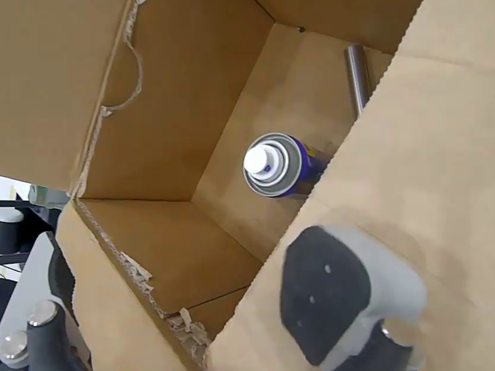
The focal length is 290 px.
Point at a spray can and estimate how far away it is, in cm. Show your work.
Pixel: (277, 165)
Edges: (265, 196), (297, 139)
Size in the image = sqrt((297 - 265)^2 + (196 - 139)^2) = 65 px
Real size: about 4.3 cm
Distance from the camera = focal length * real size / size in the image = 290 * 4.3 / 65 = 19.2 cm
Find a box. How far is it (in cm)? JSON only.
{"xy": [132, 67], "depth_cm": 23.2}
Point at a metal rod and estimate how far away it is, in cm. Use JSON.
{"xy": [359, 80], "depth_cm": 23.4}
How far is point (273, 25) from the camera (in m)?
0.297
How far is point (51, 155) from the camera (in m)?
0.242
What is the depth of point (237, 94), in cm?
32.2
